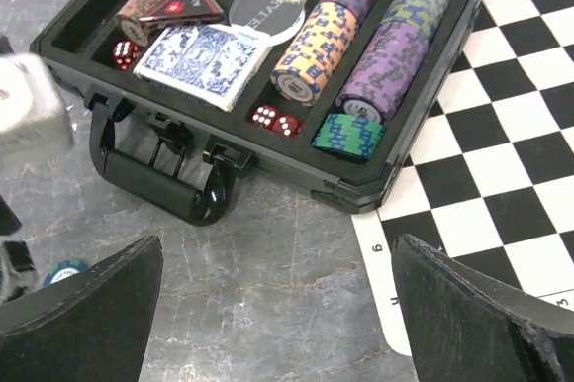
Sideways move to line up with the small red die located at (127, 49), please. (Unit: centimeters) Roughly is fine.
left 13
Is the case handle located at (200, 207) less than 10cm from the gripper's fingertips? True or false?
False
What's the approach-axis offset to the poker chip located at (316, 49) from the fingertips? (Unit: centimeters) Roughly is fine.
18
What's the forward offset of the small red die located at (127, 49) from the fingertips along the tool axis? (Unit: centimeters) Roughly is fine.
24
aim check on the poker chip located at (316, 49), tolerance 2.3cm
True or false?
False
